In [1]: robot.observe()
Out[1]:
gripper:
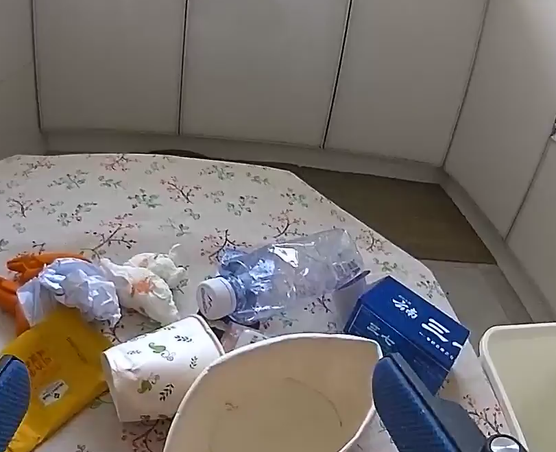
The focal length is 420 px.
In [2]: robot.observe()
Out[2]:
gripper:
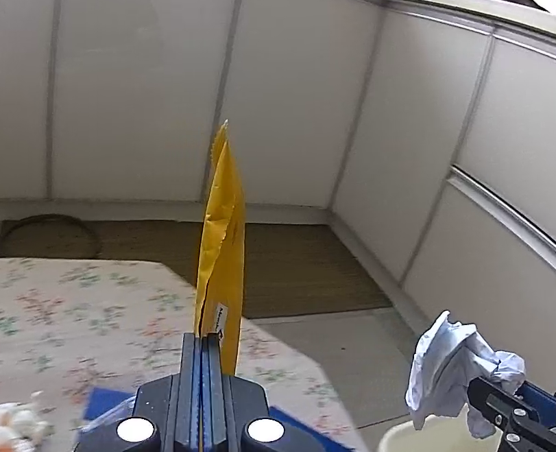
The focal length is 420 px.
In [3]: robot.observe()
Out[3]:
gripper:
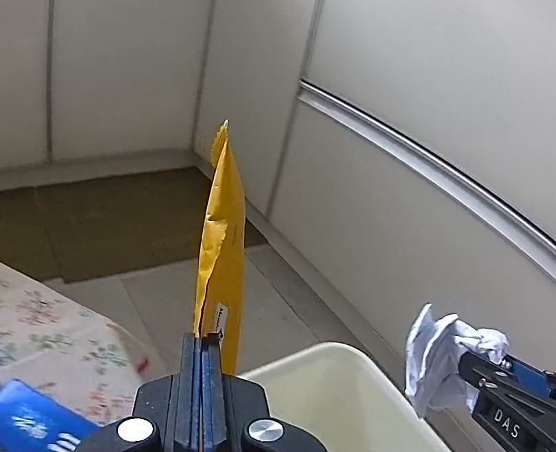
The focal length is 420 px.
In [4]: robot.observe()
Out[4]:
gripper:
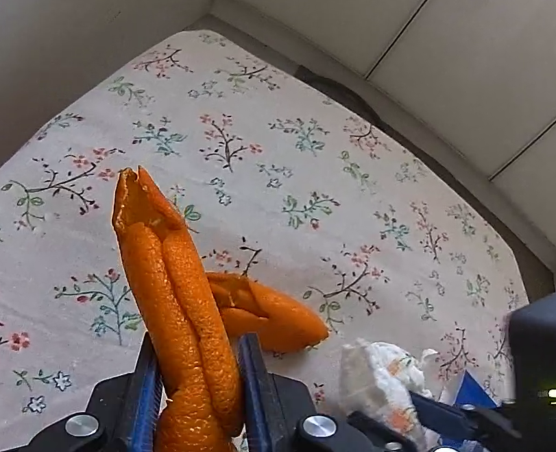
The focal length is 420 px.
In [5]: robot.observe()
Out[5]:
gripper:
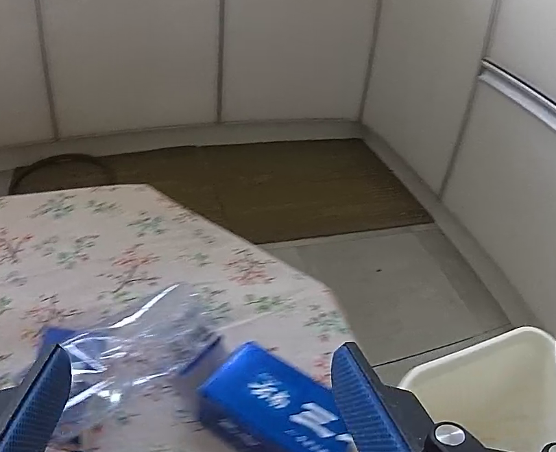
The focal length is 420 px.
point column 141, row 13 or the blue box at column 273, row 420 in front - The blue box at column 273, row 420.
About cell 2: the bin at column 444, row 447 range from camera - 46 cm.
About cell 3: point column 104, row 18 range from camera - 82 cm.
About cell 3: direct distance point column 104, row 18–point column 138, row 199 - 46 cm.
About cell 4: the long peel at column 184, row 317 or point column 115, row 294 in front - The long peel at column 184, row 317.
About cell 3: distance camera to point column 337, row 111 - 71 cm.
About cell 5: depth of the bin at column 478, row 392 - 39 cm.
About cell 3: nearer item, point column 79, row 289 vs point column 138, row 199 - Point column 79, row 289.
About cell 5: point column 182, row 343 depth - 28 cm.
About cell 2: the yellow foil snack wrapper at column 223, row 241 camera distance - 13 cm.
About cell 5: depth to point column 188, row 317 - 30 cm.
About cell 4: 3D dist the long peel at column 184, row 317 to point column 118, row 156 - 19 cm.
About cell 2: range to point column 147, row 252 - 99 cm.
